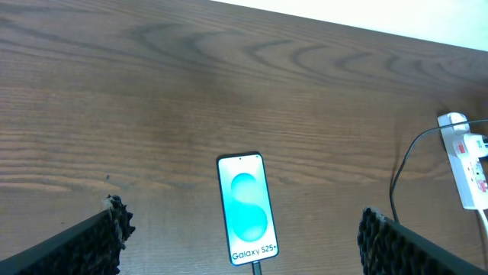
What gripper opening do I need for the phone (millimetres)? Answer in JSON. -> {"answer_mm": 73}
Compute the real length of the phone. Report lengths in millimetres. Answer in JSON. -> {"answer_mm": 159}
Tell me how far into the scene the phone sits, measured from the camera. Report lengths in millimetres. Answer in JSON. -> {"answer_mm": 380}
